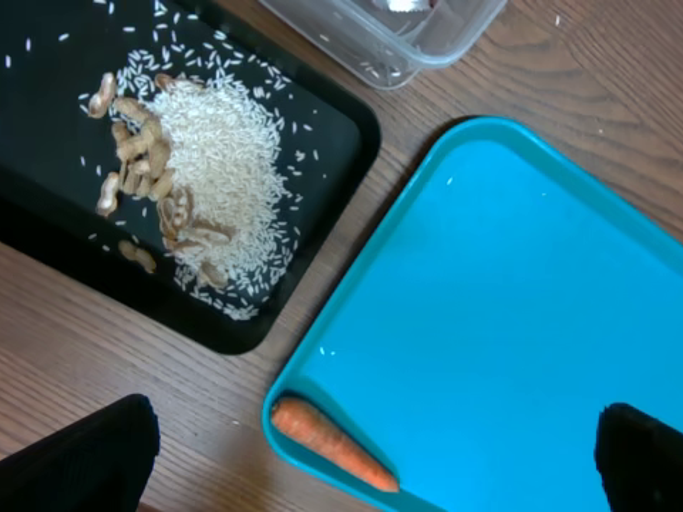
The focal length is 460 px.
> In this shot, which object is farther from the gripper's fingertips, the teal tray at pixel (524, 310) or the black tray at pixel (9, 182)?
black tray
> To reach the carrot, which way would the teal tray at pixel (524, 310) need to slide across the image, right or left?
left
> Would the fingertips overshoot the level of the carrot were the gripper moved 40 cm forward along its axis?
yes
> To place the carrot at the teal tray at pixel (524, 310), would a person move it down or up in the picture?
up
